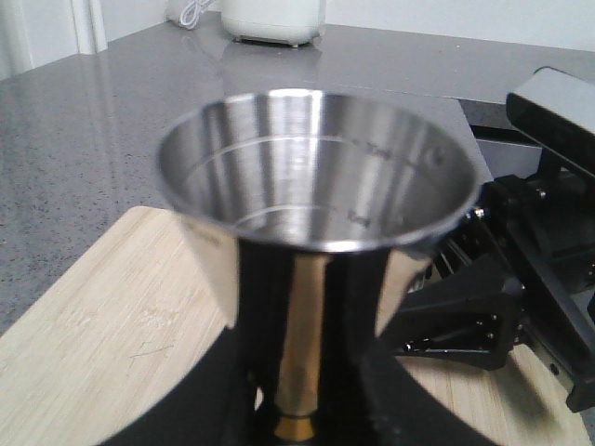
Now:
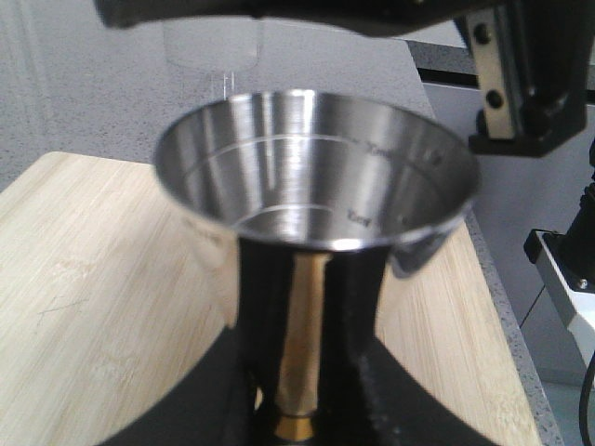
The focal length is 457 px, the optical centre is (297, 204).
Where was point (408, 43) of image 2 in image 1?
[460, 101]
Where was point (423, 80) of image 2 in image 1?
[476, 136]
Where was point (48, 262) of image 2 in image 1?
[137, 309]
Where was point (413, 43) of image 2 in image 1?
[465, 101]
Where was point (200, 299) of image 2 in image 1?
hidden
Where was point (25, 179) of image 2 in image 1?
[114, 231]
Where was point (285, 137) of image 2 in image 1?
moved
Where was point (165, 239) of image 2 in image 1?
hidden
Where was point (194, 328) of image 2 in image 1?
hidden
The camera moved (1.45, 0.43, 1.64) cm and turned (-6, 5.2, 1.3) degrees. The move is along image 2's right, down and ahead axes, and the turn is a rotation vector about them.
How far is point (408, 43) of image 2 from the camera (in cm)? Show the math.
In image 1: (460, 101)
Lens distortion: small
With the camera's turn undone = (460, 101) rotated by (6, -5.2, -1.3) degrees = (416, 50)
Disparity in x = 416 − 408 = 8 px, too small to triangulate
Depth ≈ 70.1 cm
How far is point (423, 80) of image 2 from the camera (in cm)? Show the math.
In image 1: (476, 136)
Lens distortion: small
With the camera's turn undone = (476, 136) rotated by (6, -5.2, -1.3) degrees = (431, 85)
Disparity in x = 431 − 423 = 8 px, too small to triangulate
Depth ≈ 74.8 cm
